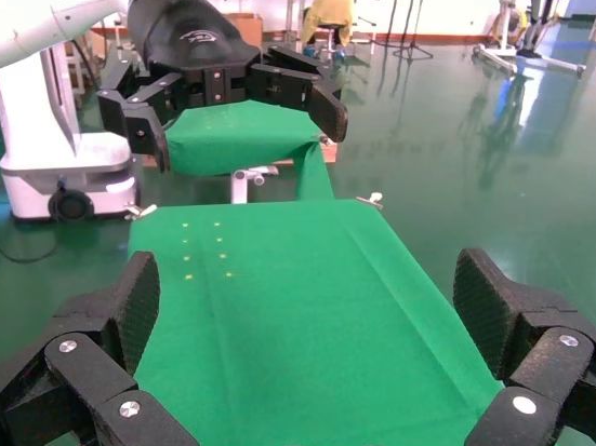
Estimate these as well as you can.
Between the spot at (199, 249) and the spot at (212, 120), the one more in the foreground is the spot at (199, 249).
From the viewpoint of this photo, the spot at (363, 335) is 772 millimeters away.
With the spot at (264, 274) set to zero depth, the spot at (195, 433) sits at -293 millimeters.
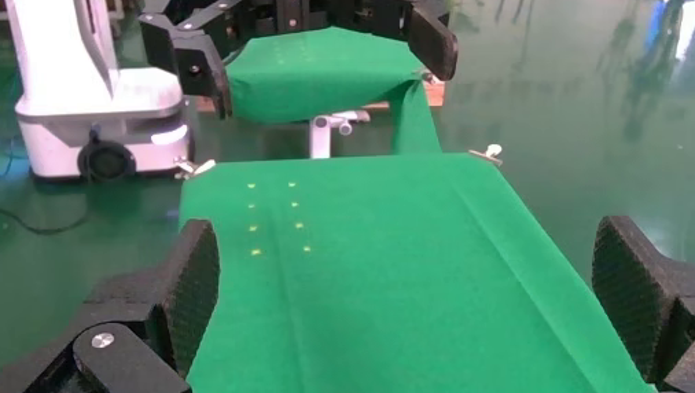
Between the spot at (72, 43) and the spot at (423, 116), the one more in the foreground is the spot at (423, 116).
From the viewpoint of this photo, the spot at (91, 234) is 1831 millimeters away.
